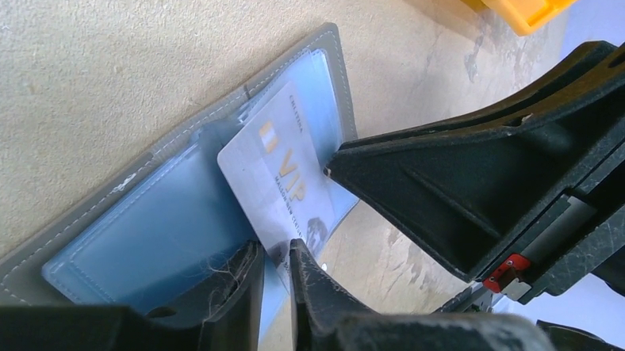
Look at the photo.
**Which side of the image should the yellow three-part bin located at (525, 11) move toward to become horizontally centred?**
left

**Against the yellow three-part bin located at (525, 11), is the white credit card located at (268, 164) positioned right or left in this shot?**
left

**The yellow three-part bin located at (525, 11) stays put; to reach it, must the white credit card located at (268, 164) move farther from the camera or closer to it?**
farther

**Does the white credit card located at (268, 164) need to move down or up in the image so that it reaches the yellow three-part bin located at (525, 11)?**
up

